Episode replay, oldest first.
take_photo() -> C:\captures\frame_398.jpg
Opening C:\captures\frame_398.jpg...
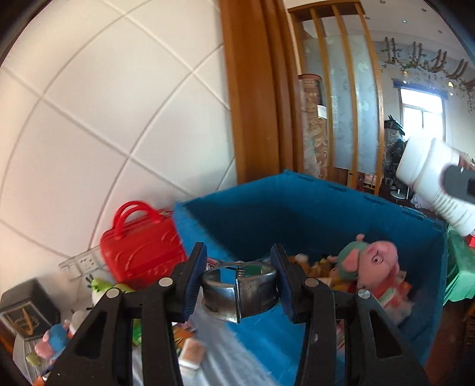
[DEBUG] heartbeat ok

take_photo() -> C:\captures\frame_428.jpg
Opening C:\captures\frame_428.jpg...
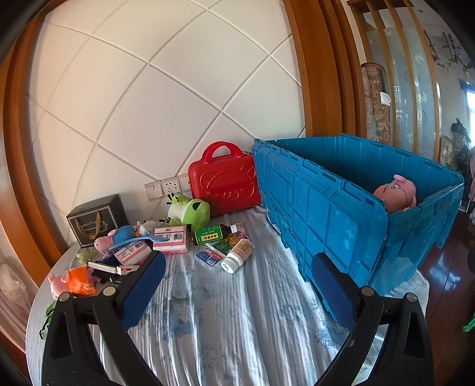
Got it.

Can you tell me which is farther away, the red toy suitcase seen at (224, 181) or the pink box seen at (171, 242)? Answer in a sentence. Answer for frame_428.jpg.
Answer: That's the red toy suitcase.
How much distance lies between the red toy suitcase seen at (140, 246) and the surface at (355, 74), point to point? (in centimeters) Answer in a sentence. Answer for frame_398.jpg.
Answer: That's roughly 166.1 cm.
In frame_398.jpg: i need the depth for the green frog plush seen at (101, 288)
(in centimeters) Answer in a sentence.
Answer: The depth is 38.1 cm.
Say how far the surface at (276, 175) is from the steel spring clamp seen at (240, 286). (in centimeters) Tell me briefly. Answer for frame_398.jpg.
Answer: About 56.7 cm apart.
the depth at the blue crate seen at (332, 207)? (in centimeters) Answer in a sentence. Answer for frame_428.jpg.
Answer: It's 20.1 cm away.
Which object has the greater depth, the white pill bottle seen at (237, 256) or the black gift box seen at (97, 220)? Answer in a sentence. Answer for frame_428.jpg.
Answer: The farther one is the black gift box.
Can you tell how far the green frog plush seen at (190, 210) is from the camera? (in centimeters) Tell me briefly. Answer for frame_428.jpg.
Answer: Close to 63.0 cm.
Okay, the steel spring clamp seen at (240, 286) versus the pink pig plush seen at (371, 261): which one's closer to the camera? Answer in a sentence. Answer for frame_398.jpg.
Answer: The steel spring clamp sits closer.
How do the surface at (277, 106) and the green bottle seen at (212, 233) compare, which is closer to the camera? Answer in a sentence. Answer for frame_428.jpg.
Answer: The green bottle seen at (212, 233) is in front.
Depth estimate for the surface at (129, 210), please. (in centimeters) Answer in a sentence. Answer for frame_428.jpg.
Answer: It's roughly 76.8 cm from the lens.
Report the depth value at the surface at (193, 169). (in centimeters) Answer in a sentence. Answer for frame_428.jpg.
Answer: That's 67.7 cm.
